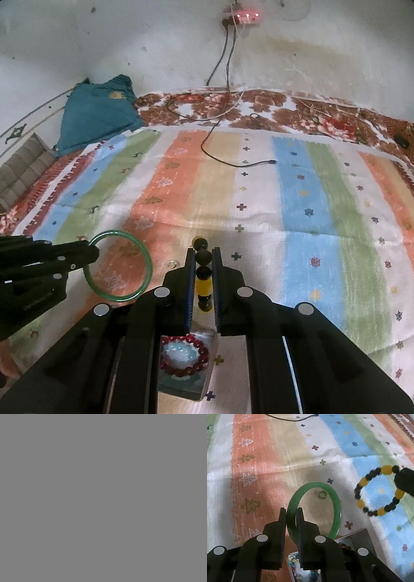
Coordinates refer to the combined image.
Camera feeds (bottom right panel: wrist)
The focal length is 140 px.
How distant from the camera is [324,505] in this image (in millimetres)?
306

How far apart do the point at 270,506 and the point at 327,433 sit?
0.996ft

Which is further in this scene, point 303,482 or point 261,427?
point 261,427

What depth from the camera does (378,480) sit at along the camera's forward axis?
370 mm

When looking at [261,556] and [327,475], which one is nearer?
[261,556]

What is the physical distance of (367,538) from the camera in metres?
0.23

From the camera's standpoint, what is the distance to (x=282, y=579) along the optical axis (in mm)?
217

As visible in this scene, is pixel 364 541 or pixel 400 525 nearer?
pixel 364 541

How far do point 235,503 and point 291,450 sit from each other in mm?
204

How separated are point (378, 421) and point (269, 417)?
52.2 cm

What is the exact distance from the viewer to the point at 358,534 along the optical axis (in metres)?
0.23

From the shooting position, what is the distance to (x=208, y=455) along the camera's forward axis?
0.29 metres

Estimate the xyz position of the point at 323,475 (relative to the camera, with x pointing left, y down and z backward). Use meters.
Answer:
(-0.033, -0.055, -0.339)

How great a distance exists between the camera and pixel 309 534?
9.0 cm

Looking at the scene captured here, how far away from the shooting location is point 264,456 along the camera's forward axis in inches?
13.03

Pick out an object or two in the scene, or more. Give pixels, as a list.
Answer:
- green bangle [336,508]

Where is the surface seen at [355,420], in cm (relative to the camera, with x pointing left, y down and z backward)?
(-20.6, -32.0, -50.5)

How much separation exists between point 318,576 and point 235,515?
0.666ft
